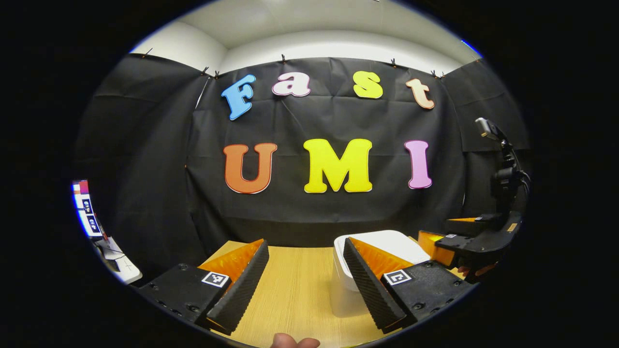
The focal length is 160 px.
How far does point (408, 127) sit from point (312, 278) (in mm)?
945

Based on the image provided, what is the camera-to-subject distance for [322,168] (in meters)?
0.731

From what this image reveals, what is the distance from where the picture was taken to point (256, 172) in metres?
0.736

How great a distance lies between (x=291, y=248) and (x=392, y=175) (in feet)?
2.222

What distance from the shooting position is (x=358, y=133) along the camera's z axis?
73.6cm

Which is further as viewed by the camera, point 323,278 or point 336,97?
point 336,97

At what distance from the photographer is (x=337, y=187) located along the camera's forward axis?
73.3cm

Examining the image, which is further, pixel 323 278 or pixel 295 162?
pixel 295 162

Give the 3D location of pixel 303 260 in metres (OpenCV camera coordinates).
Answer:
(-0.020, 0.434, 0.617)

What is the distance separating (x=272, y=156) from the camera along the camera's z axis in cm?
73.5

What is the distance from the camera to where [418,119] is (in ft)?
2.135

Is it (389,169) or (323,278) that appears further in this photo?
(389,169)

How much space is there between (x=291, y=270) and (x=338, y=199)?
43.7cm

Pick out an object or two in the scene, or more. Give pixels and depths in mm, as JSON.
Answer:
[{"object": "tabletop", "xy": [295, 284], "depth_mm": 436}]

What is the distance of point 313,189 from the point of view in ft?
2.405

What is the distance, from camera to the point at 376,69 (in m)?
0.713

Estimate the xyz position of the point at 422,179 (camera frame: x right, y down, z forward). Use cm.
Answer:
(60.6, 1.2, 65.4)

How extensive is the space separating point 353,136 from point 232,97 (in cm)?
72.1
